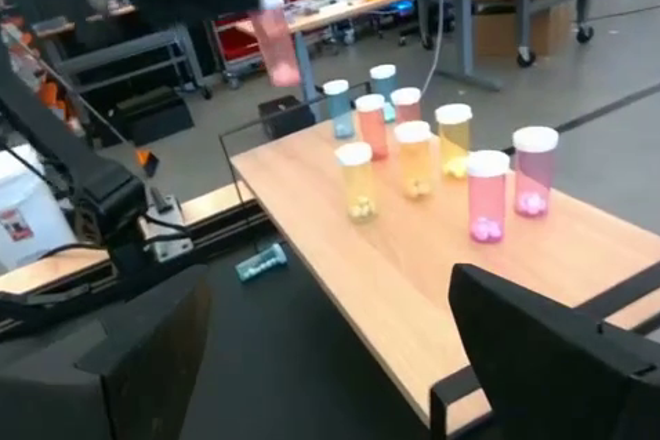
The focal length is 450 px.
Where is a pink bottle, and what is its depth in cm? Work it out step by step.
Pixel: (535, 140)
Edge pixels: (535, 127), (535, 217)
Size in pixels = 217 - 127 = 90 px
Physical size: about 6.5 cm
Distance = focal length * physical size / size in pixels = 450 * 6.5 / 90 = 32.5 cm
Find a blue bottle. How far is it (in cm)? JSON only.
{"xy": [337, 86], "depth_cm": 48.3}
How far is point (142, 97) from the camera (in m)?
3.77
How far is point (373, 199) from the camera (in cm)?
37.4
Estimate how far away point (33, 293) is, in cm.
61.5
